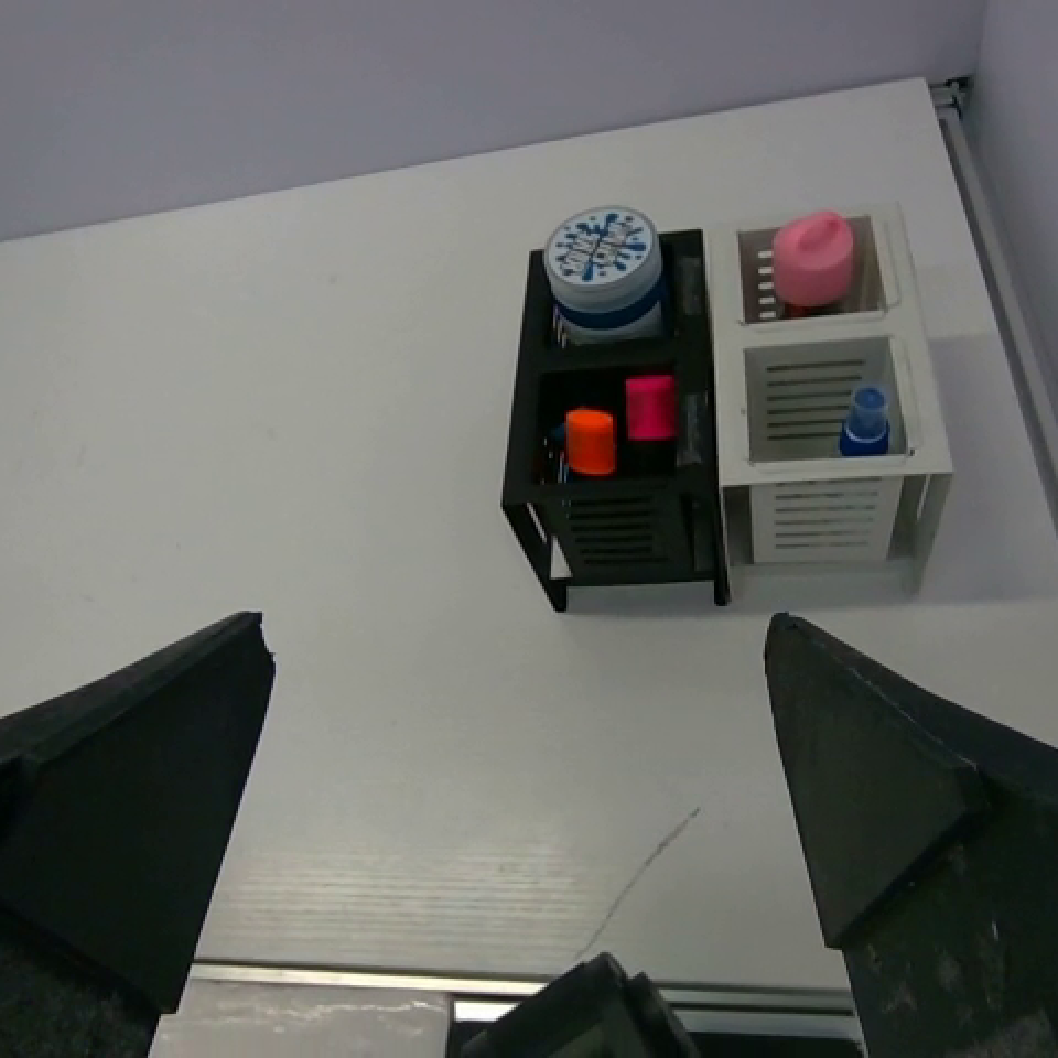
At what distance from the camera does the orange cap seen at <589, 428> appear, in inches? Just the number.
18.1

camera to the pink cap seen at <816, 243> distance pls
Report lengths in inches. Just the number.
17.9

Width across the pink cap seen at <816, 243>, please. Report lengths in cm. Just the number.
4.0

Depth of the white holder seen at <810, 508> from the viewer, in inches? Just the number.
17.0

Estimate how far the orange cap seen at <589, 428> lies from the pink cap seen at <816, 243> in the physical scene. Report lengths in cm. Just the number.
15.4

